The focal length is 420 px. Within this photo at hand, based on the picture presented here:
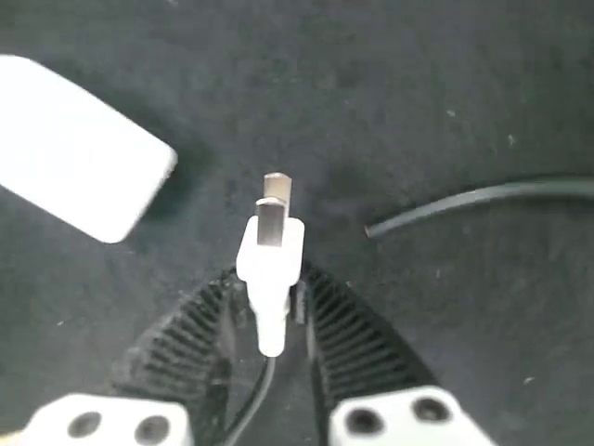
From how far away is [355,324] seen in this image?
101 mm

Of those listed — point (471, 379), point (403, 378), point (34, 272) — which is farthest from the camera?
point (471, 379)

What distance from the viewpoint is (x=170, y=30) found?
0.374ft

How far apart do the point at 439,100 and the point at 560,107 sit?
38 mm

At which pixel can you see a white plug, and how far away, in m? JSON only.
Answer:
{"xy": [271, 245], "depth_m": 0.114}

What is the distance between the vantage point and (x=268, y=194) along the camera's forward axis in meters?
0.113

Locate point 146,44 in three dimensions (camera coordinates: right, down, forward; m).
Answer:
(-0.040, -0.047, 0.115)

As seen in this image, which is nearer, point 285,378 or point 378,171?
point 378,171

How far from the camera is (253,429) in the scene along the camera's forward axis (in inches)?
6.38

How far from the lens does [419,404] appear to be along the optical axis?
7.8 centimetres

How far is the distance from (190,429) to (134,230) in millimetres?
73

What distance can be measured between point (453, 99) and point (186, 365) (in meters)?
0.102

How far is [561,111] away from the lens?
0.419 feet

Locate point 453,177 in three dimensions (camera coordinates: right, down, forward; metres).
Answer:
(0.051, -0.013, 0.132)

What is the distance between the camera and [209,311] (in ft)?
0.344

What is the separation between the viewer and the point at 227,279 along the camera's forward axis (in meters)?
0.119

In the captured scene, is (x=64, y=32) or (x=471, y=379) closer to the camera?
(x=64, y=32)

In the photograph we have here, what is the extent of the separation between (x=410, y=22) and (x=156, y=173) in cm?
8.4

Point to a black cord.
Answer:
(464, 199)
